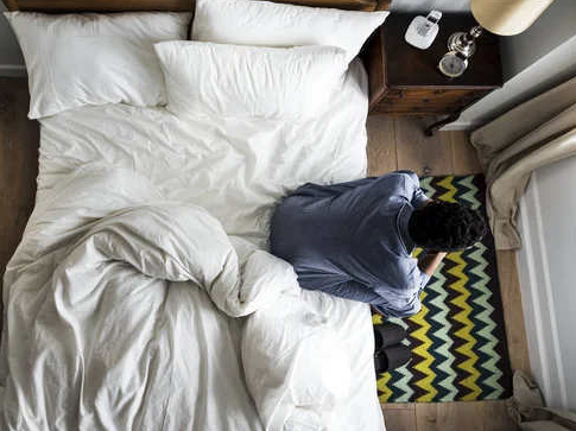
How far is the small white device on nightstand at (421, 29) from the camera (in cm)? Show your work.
Endpoints: (435, 9), (416, 48)
Real span ≈ 17.1 cm
Span in pixels = √((435 − 416)² + (48 − 9)²) = 43 px
Focal length ≈ 460 px
Depth = focal length × real span / span in pixels = 460 × 17.1 / 43 = 182.9 cm
